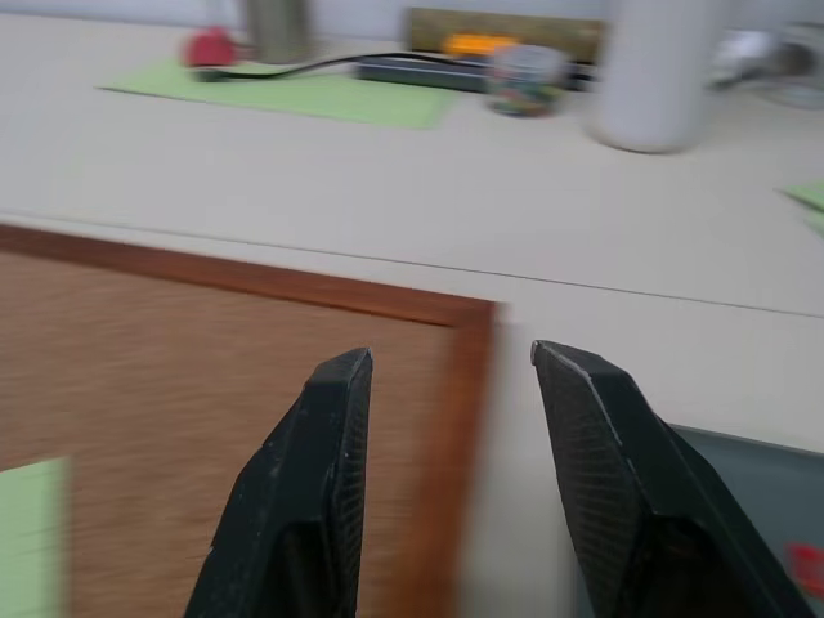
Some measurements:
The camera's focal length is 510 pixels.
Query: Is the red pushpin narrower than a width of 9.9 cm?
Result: Yes.
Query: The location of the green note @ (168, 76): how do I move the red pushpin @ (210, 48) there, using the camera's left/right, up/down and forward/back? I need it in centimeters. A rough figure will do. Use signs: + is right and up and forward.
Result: [-3, -3, -1]
